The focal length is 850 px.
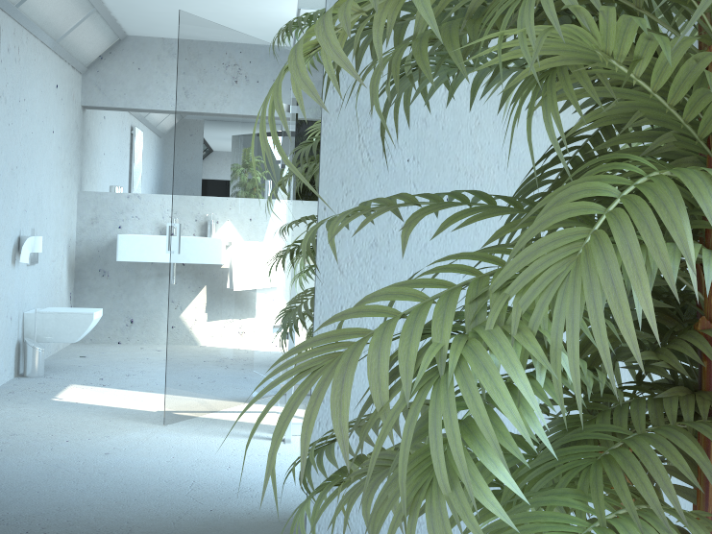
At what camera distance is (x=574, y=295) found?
2.07 feet

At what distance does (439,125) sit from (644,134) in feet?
3.59

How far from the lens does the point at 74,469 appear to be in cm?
186

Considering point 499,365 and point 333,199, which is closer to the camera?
point 499,365

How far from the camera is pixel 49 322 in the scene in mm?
1843

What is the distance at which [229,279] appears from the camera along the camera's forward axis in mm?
1876

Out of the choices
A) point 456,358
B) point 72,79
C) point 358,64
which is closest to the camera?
point 456,358

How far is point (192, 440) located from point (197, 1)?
95 centimetres

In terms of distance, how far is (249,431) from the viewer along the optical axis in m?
1.90

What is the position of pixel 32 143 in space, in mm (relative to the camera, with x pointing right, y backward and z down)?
(-679, -1821, -260)

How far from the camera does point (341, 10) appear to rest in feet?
2.13

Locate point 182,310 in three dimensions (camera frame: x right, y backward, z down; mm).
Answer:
(-375, -1868, 94)

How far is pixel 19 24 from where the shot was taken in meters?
1.81

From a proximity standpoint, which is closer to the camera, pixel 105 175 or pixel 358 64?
pixel 358 64

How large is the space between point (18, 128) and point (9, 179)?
0.11 m

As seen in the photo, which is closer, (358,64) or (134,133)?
(358,64)

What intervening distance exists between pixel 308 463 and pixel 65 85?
111cm

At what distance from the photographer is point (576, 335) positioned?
62 cm

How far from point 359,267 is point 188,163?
433 mm

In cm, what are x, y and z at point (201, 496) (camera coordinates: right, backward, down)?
(-33, -189, 50)

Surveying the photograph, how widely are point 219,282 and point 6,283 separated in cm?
44

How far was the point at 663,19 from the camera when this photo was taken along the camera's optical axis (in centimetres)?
135

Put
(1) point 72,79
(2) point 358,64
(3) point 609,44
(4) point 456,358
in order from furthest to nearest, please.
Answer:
(1) point 72,79, (2) point 358,64, (3) point 609,44, (4) point 456,358
